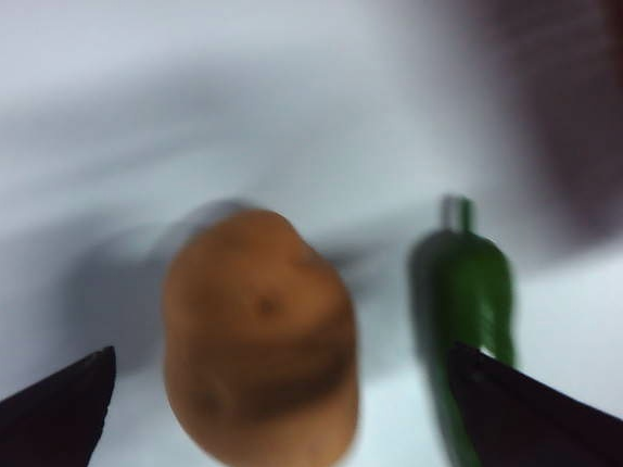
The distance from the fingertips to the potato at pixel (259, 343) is 0.02 metres.
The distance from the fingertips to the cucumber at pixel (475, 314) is 0.10 metres.
